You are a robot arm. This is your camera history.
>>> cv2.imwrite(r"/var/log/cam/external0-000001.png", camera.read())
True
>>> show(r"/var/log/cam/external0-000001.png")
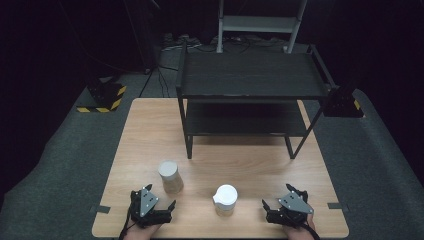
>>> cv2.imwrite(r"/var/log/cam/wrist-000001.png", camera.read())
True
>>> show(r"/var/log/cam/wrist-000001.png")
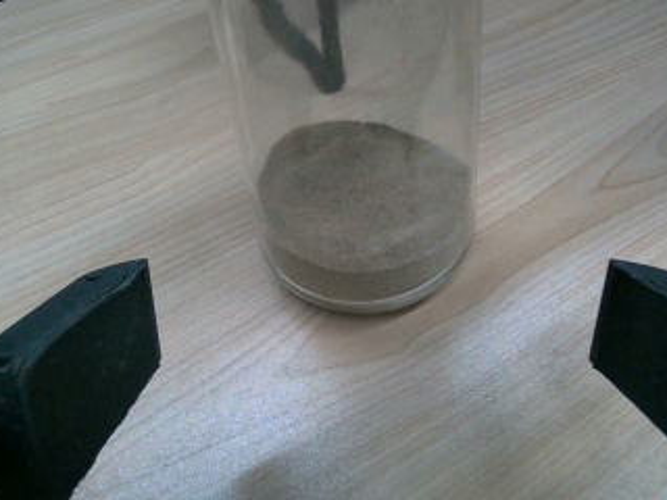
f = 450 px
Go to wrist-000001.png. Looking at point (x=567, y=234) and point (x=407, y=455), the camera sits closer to point (x=407, y=455).
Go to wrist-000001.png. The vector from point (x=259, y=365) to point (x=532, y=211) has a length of 0.122 meters.
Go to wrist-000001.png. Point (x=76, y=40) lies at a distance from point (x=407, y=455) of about 0.348 meters.
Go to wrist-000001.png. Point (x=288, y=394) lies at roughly 0.146 meters from the camera.
